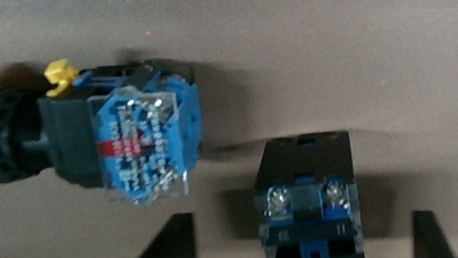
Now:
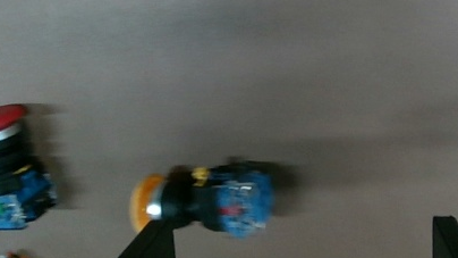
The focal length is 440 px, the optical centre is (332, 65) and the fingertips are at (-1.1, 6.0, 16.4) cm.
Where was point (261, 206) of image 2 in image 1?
[182, 140]
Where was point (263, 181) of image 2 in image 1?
[187, 93]
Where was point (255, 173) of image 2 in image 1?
[174, 78]
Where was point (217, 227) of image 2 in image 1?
[92, 180]
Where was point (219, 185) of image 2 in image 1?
[102, 96]
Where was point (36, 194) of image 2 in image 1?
out of view
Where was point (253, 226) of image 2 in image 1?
[165, 178]
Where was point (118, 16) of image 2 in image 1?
out of view
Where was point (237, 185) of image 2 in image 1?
[139, 98]
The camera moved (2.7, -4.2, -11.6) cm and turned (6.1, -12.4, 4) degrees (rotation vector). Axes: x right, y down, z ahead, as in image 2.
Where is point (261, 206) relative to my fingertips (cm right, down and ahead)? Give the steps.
Same point in image 1: (182, 140)
Lens distortion: small
Corrected for the turn = (182, 140) rotated by (-6.1, 12.4, -4) degrees = (287, 192)
Parallax in x = 287 − 261 = 26 px
Pixels from centre = 287 − 332 = -45 px
Depth = (focal length × move right − pixels from centre × move ahead) / parallax = (440 × 2.7 − (-45) × (-11.6)) / 26 = (1188 − 522) / 26 = 666 / 26 = 25.6 cm
Right of the camera = (x − centre x) × depth / focal length = (261 − 332) × 25.6 / 440 = -4.1 cm
Down from the camera = (y − centre y) × depth / focal length = (206 − 65) × 25.6 / 440 = 8.2 cm
Offset = (right, down, depth) − fingertips = (-4.1, 8.2, 25.6) − (-1.1, 6.0, 16.4) = (-3.0, 2.2, 9.2) cm
Would closing now pinch that exact spot? no
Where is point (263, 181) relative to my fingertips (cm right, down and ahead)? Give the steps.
Same point in image 1: (187, 93)
Lens distortion: small
Corrected for the turn = (187, 93) rotated by (-6.1, 12.4, -4) degrees = (290, 145)
Parallax in y = 145 − 181 = -36 px
Pixels from centre = 145 − 65 = 80 px
Depth = (focal length × move down − pixels from centre × move ahead) / parallax = (440 × (-4.2) − 80 × (-11.6)) / (-36) = (-1848 − (-928)) / (-36) = -920 / (-36) = 25.6 cm
Right of the camera = (x − centre x) × depth / focal length = (263 − 332) × 25.6 / 440 = -4.0 cm
Down from the camera = (y − centre y) × depth / focal length = (181 − 65) × 25.6 / 440 = 6.7 cm
Offset = (right, down, depth) − fingertips = (-4.0, 6.7, 25.6) − (-1.1, 6.0, 16.4) = (-2.9, 0.7, 9.2) cm
Would closing now pinch that exact spot? no
